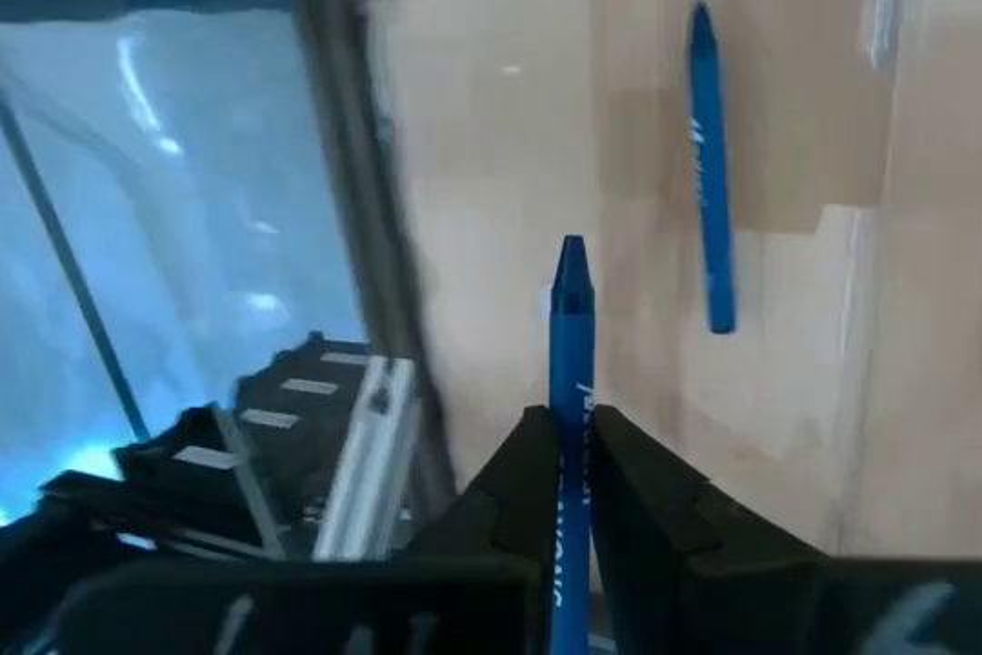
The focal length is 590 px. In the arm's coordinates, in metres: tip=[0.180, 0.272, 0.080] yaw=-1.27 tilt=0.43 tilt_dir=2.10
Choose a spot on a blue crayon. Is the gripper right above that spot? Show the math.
Blue crayon: at (573, 346)
Where the gripper would land: (670, 273)
Gap right in the picture ≈ 0.000 m
Gap up in the picture ≈ 0.020 m, ignoring height (the point only appears below the landing spot because of the viewpoint)
Picture right, in the arm's axes = (cos(yaw), sin(yaw)) = (cos(-1.27), sin(-1.27)) = (0.296, -0.955)
Picture up, in the arm's axes = (-sin(yaw), cos(yaw)) = (0.955, 0.296)
Move = gap right · picture right + gap up · picture up = 0.000 · (0.296, -0.955) + 0.020 · (0.955, 0.296) = (0.019, 0.006) m
Target = tip + move = (0.180, 0.272) + (0.019, 0.006) = (0.199, 0.278) m
Length of the move = √(0.019² + 0.006²) = 0.01992 m
Lined up (within 0.02 m)? 0.01992 < 0.02, so yes
